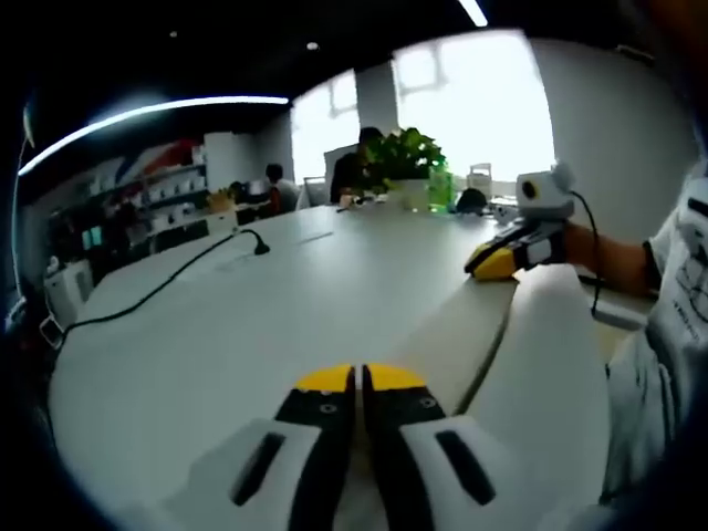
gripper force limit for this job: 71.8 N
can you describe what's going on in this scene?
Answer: it's a fisheye view of a room with a big white table, bright windows and shelves along the back. someone on the right is holding a white, black and yellow gripper device over the table, and a black cable lies across the left side. there are a plant and a green bottle toward the far end, with people sitting in the background.
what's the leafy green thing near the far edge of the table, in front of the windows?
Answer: a potted plant
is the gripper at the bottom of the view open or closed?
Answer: it's closed, or very nearly, with the two fingertips almost touching.
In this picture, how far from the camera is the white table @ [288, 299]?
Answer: 0.283 m.
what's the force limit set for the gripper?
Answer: 71.8 N
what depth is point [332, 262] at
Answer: It's 0.396 m away.
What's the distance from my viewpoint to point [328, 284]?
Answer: That's 0.316 m.
